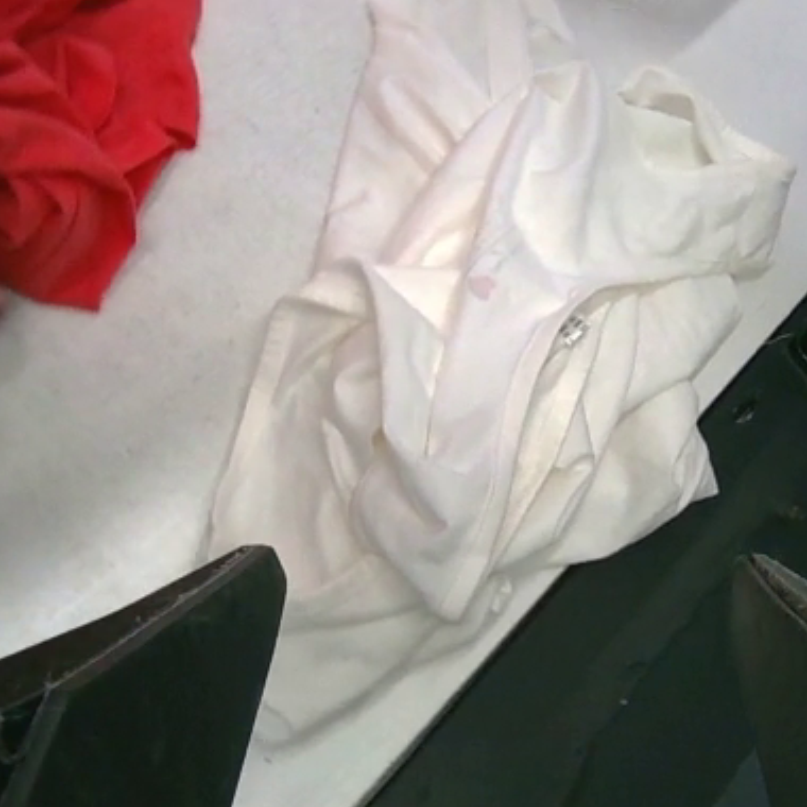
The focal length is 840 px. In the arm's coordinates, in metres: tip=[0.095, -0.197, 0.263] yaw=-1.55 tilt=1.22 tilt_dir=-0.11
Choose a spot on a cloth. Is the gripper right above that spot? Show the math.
Cloth: pixel (472, 415)
Where the gripper would land: (348, 664)
Gap right in the picture ≈ 0.034 m
Gap up in the picture ≈ 0.092 m
Picture right, in the arm's axes = (cos(yaw), sin(yaw)) = (cos(-1.55), sin(-1.55)) = (0.021, -1.000)
Picture up, in the arm's axes = (-sin(yaw), cos(yaw)) = (1.000, 0.021)
Move = gap right × picture right + gap up × picture up = 0.034 × (0.021, -1.000) + 0.092 × (1.000, 0.021) = (0.093, -0.032) m
Target = tip + move = (0.095, -0.197) + (0.093, -0.032) = (0.188, -0.229) m
Distance to move = √(0.093² + (-0.032)²) = 0.098 m
Lined up (within 0.02 m)? 0.098 ≥ 0.02, so no
